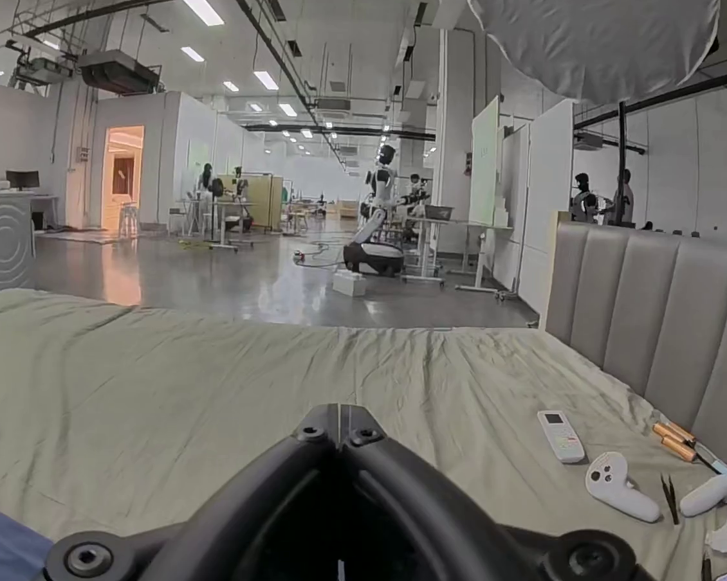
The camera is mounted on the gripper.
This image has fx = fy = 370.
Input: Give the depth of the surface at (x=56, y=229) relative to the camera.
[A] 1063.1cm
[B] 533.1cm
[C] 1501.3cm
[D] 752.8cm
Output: B
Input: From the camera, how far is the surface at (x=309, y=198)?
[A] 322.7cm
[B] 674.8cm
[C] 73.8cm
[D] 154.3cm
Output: B
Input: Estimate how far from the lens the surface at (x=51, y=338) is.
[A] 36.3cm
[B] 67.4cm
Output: B
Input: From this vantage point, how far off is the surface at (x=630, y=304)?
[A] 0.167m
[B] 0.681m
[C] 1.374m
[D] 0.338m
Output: B
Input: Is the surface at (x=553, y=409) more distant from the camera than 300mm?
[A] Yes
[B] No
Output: A
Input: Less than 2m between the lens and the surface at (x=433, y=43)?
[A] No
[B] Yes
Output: A
